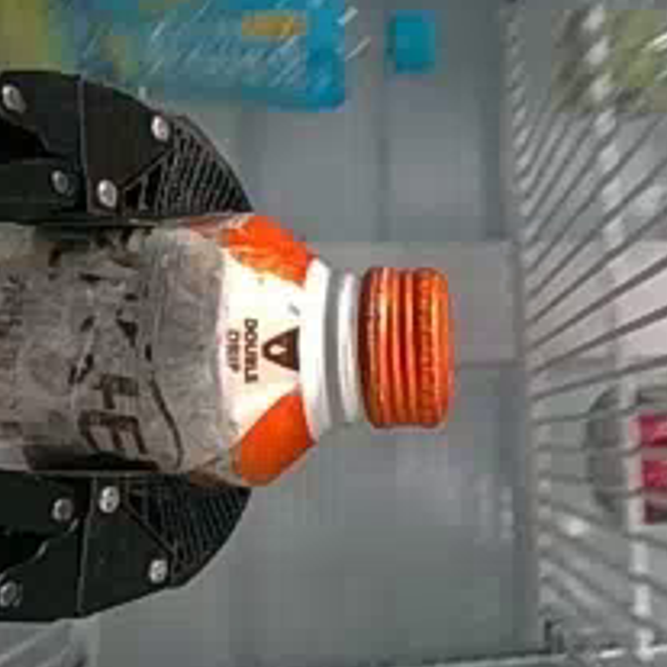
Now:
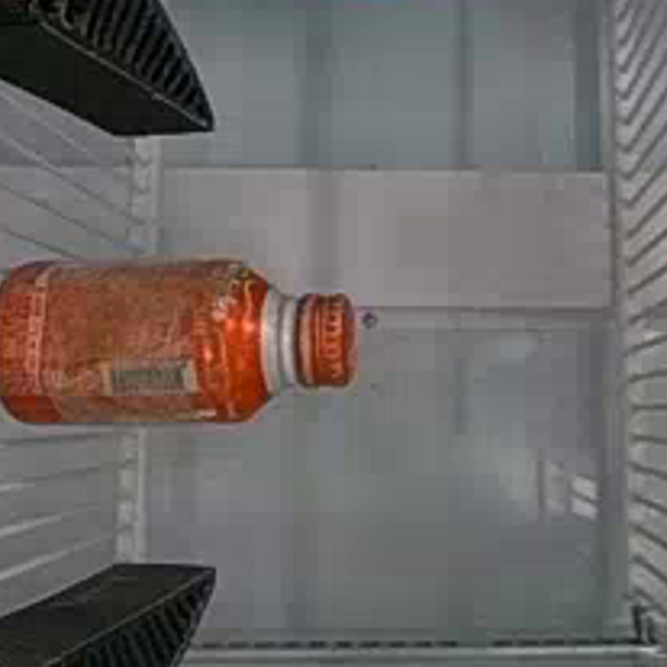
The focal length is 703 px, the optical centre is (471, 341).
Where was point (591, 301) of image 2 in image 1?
[500, 355]
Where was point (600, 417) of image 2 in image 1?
[512, 455]
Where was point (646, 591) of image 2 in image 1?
[552, 607]
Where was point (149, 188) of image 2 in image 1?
hidden
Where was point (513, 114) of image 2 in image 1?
[428, 191]
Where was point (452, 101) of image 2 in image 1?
[374, 180]
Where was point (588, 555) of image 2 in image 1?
[505, 578]
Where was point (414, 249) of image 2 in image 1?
hidden
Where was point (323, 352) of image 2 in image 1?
hidden
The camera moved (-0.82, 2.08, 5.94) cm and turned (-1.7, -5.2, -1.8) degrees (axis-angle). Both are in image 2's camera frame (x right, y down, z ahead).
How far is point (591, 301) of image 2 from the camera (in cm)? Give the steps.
Same point in image 1: (500, 355)
Lens distortion: small
Corrected for the turn = (500, 355) rotated by (1.7, 5.2, 1.8) degrees = (564, 336)
Disparity in y = 336 - 301 = 35 px
Pixels from centre = 336 - 341 = -5 px
Depth = (focal length · move down - pixels from centre · move ahead) / disparity = (703 · 2.08 - (-5) · 5.94) / 35 = (1462.24 - (-29.7)) / 35 = 1491.94 / 35 = 42.6 cm
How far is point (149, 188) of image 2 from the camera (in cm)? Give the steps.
Same point in image 1: hidden, so can't triangulate
Depth by eye ≈ 41.0 cm
